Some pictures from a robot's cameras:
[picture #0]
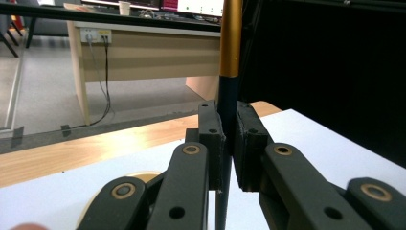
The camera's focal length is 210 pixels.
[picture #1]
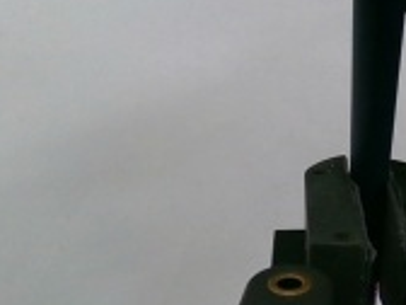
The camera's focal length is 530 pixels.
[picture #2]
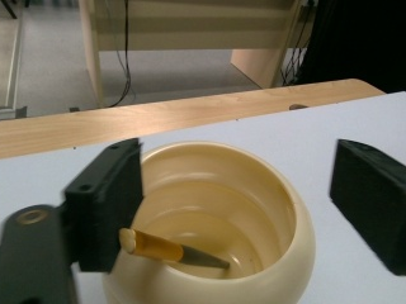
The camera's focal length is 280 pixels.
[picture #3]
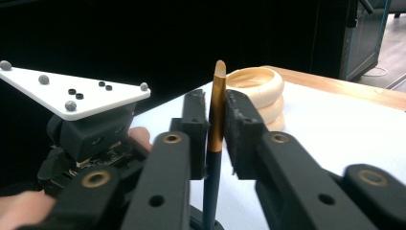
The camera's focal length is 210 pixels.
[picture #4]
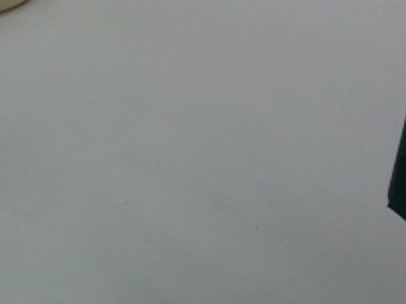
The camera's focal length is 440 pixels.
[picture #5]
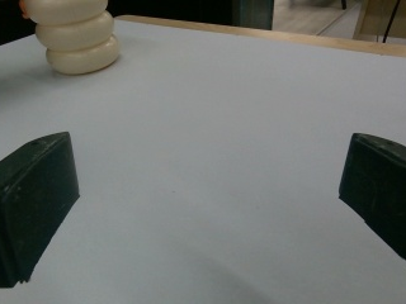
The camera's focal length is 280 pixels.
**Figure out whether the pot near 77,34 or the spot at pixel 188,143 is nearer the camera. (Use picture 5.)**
the spot at pixel 188,143

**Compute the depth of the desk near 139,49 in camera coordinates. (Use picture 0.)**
approximately 144 centimetres

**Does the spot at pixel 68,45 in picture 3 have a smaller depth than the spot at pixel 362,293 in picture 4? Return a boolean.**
false

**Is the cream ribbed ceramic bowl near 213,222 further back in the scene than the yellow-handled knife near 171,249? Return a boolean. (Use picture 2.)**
true

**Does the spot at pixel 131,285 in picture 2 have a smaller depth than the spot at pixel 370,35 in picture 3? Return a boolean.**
true

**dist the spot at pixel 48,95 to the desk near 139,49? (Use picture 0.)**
approximately 105 centimetres

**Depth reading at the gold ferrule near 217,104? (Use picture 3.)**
approximately 9 centimetres

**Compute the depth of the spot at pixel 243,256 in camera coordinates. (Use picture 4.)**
approximately 18 centimetres

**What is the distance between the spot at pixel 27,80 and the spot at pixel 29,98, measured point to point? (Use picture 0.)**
approximately 40 centimetres

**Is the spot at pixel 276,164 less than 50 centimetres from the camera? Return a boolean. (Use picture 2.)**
true

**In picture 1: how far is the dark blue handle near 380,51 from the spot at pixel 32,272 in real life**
approximately 16 centimetres

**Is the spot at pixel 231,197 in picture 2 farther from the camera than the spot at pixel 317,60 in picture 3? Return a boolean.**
false

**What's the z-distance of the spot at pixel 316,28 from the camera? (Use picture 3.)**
approximately 128 centimetres

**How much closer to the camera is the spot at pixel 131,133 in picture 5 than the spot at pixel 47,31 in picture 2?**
219 centimetres

